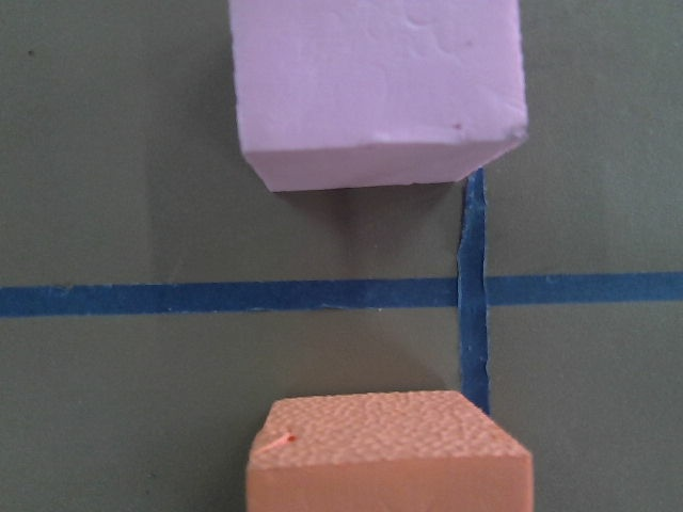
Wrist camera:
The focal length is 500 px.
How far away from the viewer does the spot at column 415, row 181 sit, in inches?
That's 6.3 in.

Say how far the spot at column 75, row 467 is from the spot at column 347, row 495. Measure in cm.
Just about 10.6 cm.

